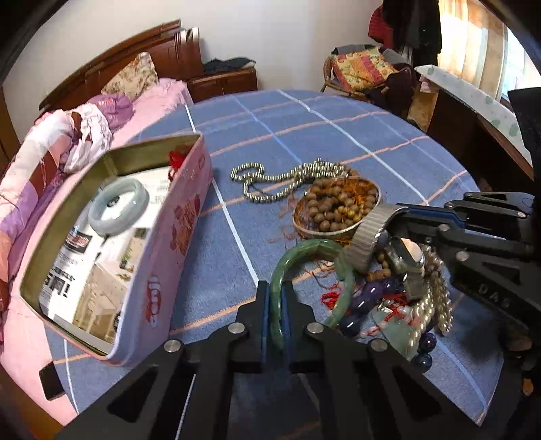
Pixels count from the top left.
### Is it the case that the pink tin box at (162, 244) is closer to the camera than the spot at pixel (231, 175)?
yes

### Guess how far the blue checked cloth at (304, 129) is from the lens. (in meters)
about 0.256 m

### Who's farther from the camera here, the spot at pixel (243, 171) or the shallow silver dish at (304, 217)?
the spot at pixel (243, 171)

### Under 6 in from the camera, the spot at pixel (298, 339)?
yes

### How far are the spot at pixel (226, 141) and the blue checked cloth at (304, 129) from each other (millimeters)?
about 106 mm

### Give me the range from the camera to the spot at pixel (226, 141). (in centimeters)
about 24.4 cm

